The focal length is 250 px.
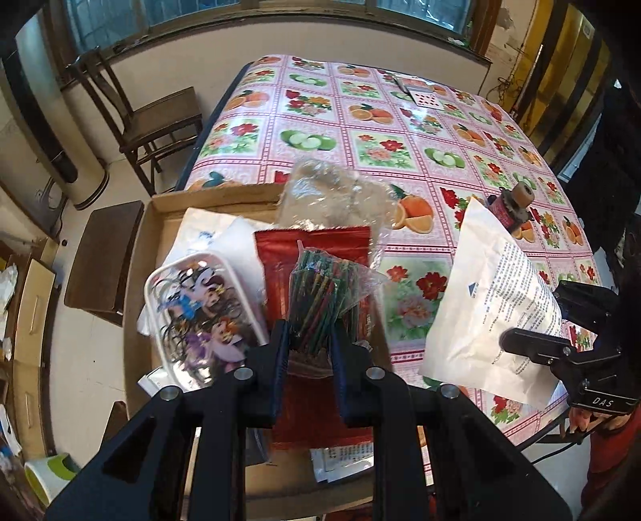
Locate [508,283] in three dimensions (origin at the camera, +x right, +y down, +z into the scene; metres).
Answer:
(0.121, 0.013, 0.113)

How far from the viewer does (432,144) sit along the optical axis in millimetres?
374

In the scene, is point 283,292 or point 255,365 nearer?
point 255,365

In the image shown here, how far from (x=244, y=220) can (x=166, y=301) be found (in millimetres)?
98

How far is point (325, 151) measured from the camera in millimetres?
339

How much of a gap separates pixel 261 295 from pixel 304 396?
3.02 inches

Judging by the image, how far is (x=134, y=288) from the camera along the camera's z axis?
0.174 meters

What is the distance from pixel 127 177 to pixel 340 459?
1.933 metres

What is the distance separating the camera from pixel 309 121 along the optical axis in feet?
1.211

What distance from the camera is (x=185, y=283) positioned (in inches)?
6.08

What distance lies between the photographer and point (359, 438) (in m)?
0.149

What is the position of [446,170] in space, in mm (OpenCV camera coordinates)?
(230, -154, 344)

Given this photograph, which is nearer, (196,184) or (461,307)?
(461,307)

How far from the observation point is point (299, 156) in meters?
0.326

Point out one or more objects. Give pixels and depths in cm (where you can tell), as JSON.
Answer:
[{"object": "shallow brown cardboard box", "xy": [160, 208], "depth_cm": 22.6}, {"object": "small brown spool", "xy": [517, 204], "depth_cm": 24.9}, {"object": "red foil pouch", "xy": [279, 251], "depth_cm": 17.9}, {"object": "crumpled clear plastic bag", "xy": [332, 196]}, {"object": "cartoon-printed clear pouch", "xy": [200, 316]}, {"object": "white printed packet", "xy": [488, 304], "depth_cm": 11.7}]

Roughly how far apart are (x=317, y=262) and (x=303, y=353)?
47 mm

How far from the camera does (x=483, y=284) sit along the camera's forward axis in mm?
119

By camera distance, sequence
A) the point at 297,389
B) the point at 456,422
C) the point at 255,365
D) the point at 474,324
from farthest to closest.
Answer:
1. the point at 297,389
2. the point at 474,324
3. the point at 255,365
4. the point at 456,422
